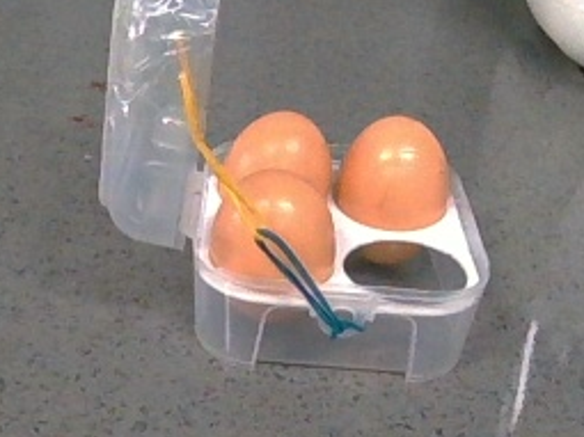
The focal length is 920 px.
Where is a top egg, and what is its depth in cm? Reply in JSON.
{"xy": [282, 140], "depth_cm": 33.0}
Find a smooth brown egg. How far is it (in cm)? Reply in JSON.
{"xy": [287, 202], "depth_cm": 29.7}
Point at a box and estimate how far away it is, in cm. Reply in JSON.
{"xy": [411, 310], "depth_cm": 29.4}
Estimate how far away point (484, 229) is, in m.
0.398
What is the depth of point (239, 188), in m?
0.303
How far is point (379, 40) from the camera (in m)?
0.598
